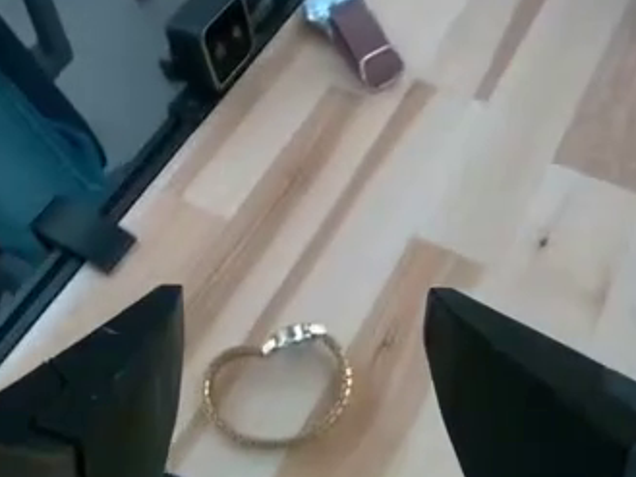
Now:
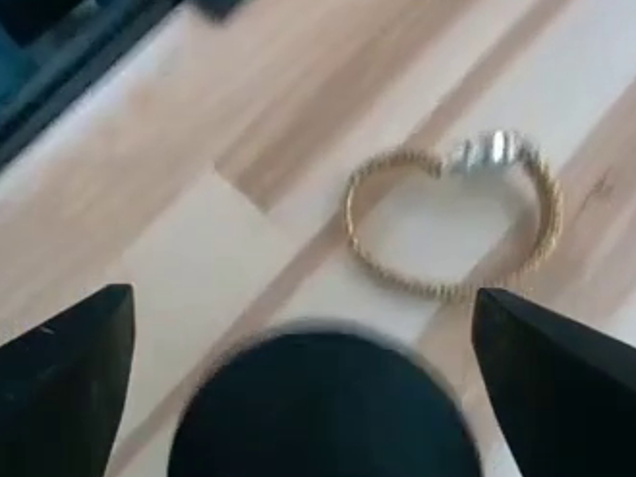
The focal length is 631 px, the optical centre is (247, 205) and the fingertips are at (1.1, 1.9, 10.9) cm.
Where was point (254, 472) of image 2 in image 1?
out of view
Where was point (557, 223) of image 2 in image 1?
[349, 377]
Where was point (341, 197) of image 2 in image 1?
[201, 389]
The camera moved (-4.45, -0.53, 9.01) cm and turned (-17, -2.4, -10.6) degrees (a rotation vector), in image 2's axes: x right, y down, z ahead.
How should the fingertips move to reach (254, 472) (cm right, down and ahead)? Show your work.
In image 1: out of view, so can't triangulate
Depth ≈ 9.2 cm
Right of the camera = (x - centre x) · depth / focal length = (254 - 247) · 9.2 / 631 = 0.1 cm
Down from the camera = (y - centre y) · depth / focal length = (472 - 205) · 9.2 / 631 = 3.9 cm
From the fingertips = (right, down, depth) - fingertips = (0.1, 3.9, 9.2) - (1.1, 1.9, 10.9) = (-1.0, 2.0, -1.7) cm
If I closed now, would that point be between the fingertips? maybe
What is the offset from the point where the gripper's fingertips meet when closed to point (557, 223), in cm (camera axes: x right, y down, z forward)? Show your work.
In image 1: (349, 377)
Lens distortion: small
Corrected for the turn = (349, 377) rotated by (17, 2.4, 10.6) degrees = (356, 205)
Parallax in x = 356 - 557 = -201 px
Pixels from centre = 356 - 247 = 109 px
Depth = (focal length · move right - pixels from centre · move ahead) / parallax = (631 · (-4.45) - 109 · 9.01) / (-201) = (-2807.95 - 982.09) / (-201) = -3790.04 / (-201) = 18.9 cm
Right of the camera = (x - centre x) · depth / focal length = (557 - 247) · 18.9 / 631 = 9.3 cm
Down from the camera = (y - centre y) · depth / focal length = (223 - 205) · 18.9 / 631 = 0.5 cm
From the fingertips = (right, down, depth) - fingertips = (9.3, 0.5, 18.9) - (1.1, 1.9, 10.9) = (8.2, -1.4, 8.0) cm
If I closed now, would that point be between the fingertips? no
